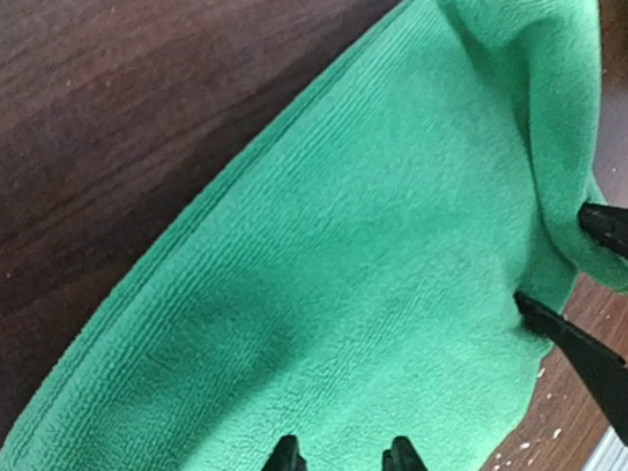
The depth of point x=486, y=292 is 157 mm.
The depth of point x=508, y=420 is 171 mm.
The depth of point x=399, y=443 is 86 mm.
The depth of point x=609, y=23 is 226 mm.
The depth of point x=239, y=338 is 116 mm.
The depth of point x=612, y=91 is 227 mm.
